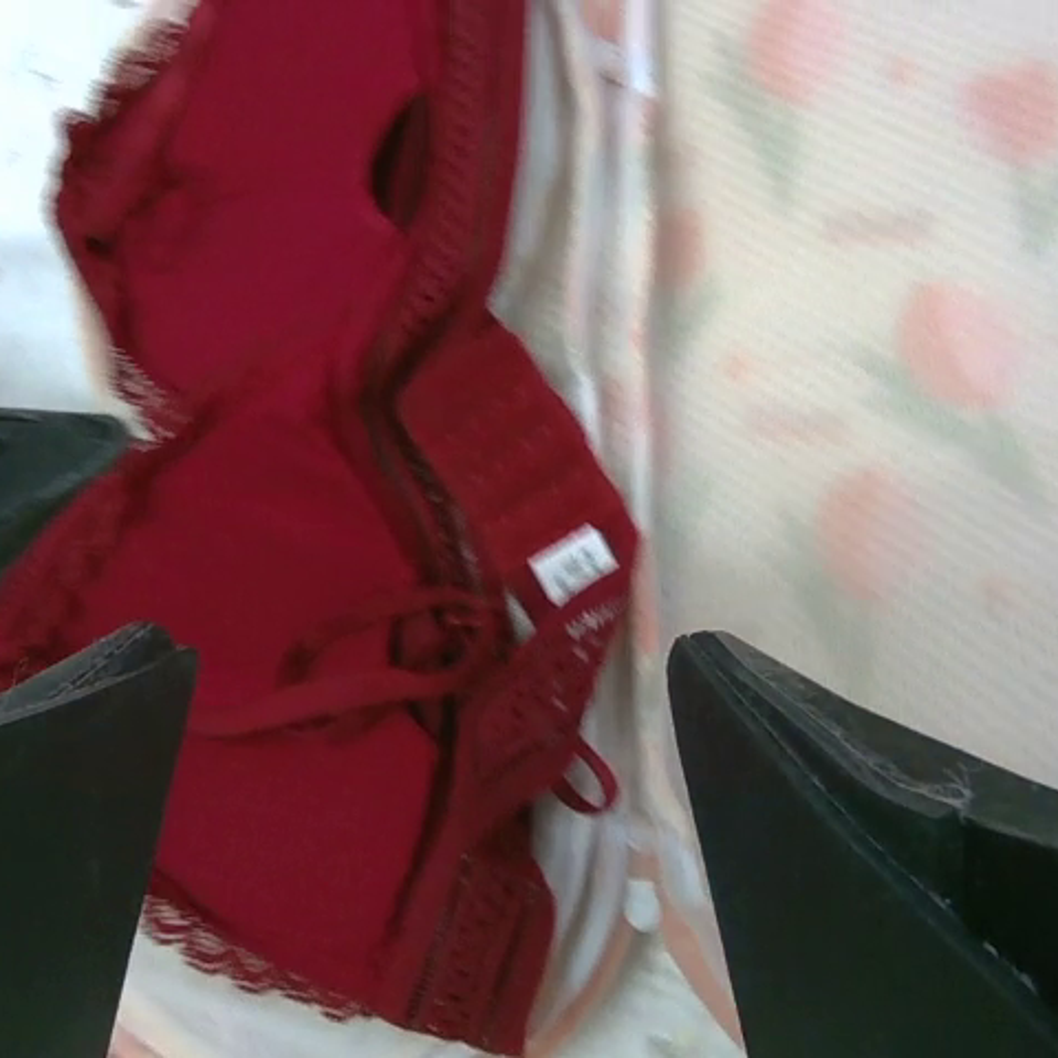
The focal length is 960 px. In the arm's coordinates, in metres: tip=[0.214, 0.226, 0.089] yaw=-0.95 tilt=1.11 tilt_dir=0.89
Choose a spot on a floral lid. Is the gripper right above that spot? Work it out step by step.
Floral lid: at (1017, 331)
Spot straight below the gripper: (565, 658)
Gap right in the picture ≈ 0.090 m
Gap up in the picture ≈ 0.065 m
Picture right, in the arm's axes = (cos(yaw), sin(yaw)) = (cos(-0.95), sin(-0.95)) = (0.582, -0.813)
Picture up, in the arm's axes = (-sin(yaw), cos(yaw)) = (0.813, 0.582)
Move = gap right · picture right + gap up · picture up = 0.090 · (0.582, -0.813) + 0.065 · (0.813, 0.582) = (0.105, -0.035) m
Goal = tip + move = (0.214, 0.226) + (0.105, -0.035) = (0.319, 0.191) m
Distance to move = √(0.105² + (-0.035)²) = 0.111 m
Lined up (within 0.02 m)? 0.111 ≥ 0.02, so no
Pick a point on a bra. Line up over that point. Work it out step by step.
Bra: at (267, 508)
Spot straight below the gripper: (565, 658)
Gap right in the picture ≈ -0.068 m
Gap up in the picture ≈ 0.036 m
Picture right, in the arm's axes = (cos(yaw), sin(yaw)) = (cos(-0.95), sin(-0.95)) = (0.582, -0.813)
Picture up, in the arm's axes = (-sin(yaw), cos(yaw)) = (0.813, 0.582)
Move = gap right · picture right + gap up · picture up = -0.068 · (0.582, -0.813) + 0.036 · (0.813, 0.582) = (-0.010, 0.076) m
Goal = tip + move = (0.214, 0.226) + (-0.010, 0.076) = (0.204, 0.302) m
Distance to move = √((-0.010)² + 0.076²) = 0.077 m
Already lined up (within 0.02 m)? 0.077 ≥ 0.02, so no
